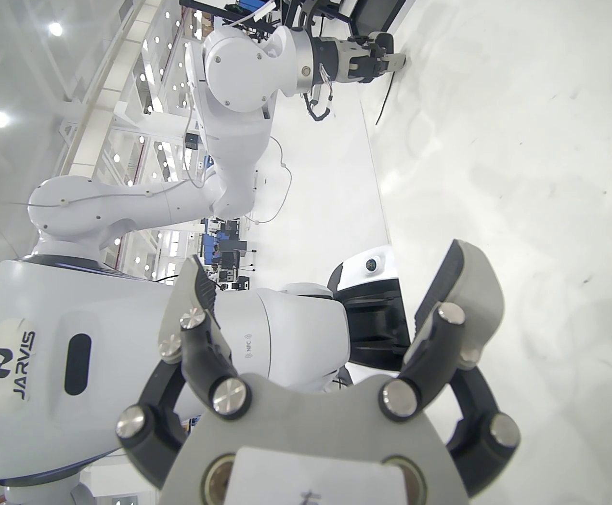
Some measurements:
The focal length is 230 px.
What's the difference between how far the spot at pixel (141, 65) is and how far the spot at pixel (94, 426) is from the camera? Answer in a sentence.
The depth of the spot at pixel (141, 65) exceeds that of the spot at pixel (94, 426) by 154.3 inches.

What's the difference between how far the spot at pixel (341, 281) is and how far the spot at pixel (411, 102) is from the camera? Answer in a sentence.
The depth of the spot at pixel (341, 281) exceeds that of the spot at pixel (411, 102) by 28.4 inches.

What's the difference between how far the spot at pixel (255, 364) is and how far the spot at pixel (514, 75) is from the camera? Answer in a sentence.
The depth of the spot at pixel (255, 364) exceeds that of the spot at pixel (514, 75) by 8.2 inches.

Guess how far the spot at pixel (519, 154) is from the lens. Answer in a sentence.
Along the camera's viewing axis, the spot at pixel (519, 154) is 7.4 inches out.

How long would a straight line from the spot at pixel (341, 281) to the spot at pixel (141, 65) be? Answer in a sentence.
In the real scene, the spot at pixel (341, 281) and the spot at pixel (141, 65) are separated by 236.2 inches, point to point.

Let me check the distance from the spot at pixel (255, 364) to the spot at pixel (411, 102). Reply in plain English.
Straight-line distance, the spot at pixel (255, 364) to the spot at pixel (411, 102): 18.7 inches.

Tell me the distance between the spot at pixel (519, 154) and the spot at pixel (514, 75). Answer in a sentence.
The actual distance between the spot at pixel (519, 154) and the spot at pixel (514, 75) is close to 3.1 inches.

